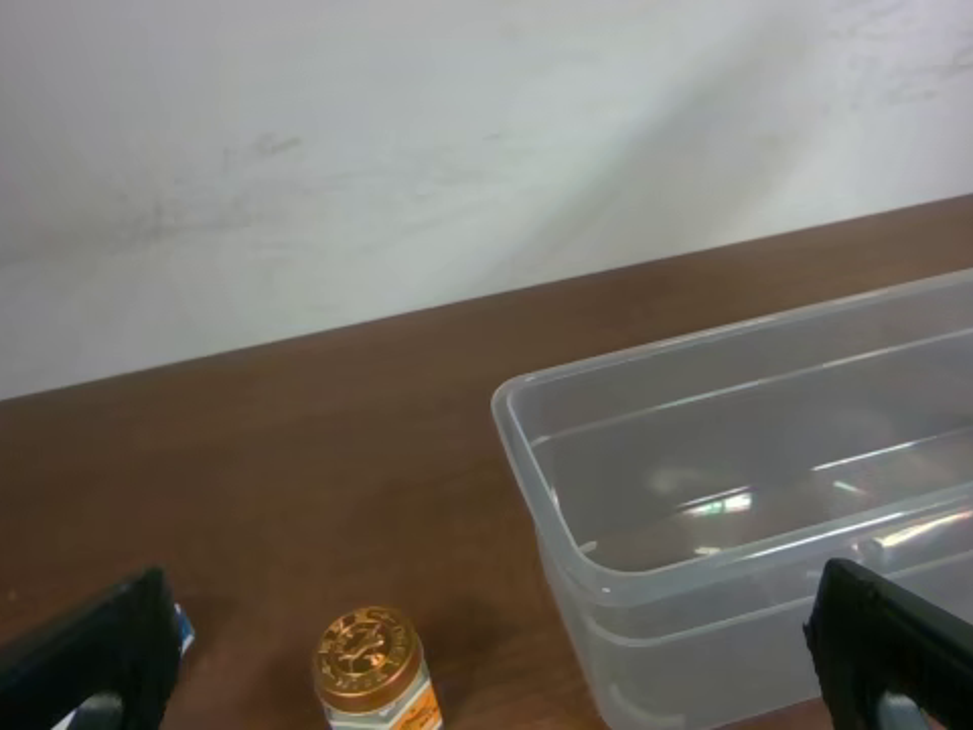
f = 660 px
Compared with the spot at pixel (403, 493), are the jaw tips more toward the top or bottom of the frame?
The jaw tips are nearer the bottom of the frame than the spot at pixel (403, 493).

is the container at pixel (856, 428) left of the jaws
no

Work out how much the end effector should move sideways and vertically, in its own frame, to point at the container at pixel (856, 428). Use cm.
You'd move 19.1 cm to the right and 11.3 cm down.

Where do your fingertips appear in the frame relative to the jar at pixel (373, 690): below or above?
In the frame, the fingertips are above the jar at pixel (373, 690).

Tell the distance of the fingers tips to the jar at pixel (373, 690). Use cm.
The gap is 15.9 cm.

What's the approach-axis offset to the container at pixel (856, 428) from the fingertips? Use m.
About 0.231 m, forward only.

